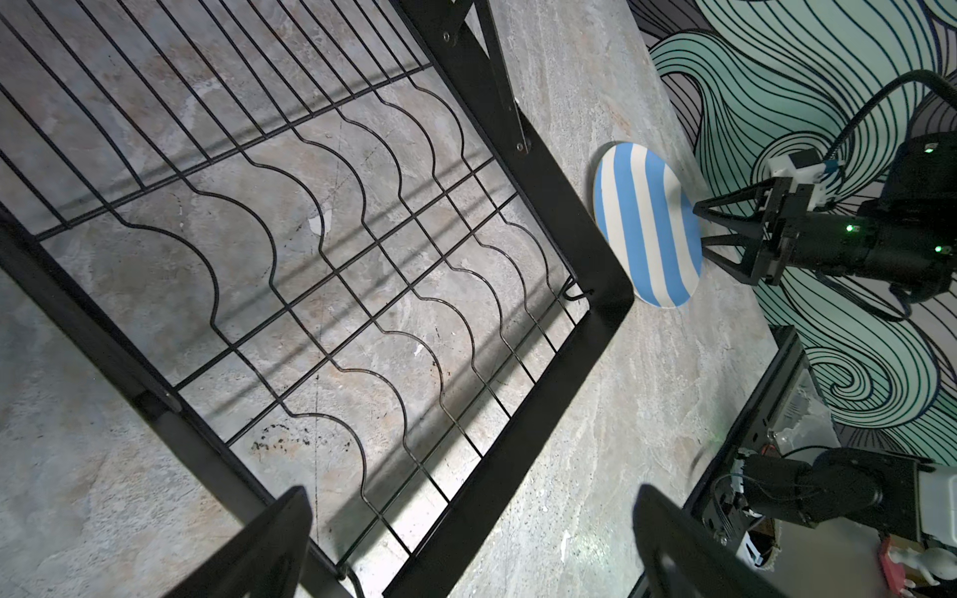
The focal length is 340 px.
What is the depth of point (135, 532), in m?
0.169
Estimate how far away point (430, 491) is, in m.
0.239
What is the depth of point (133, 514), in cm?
17.0
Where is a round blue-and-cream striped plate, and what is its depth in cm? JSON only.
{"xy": [646, 221], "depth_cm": 42.6}
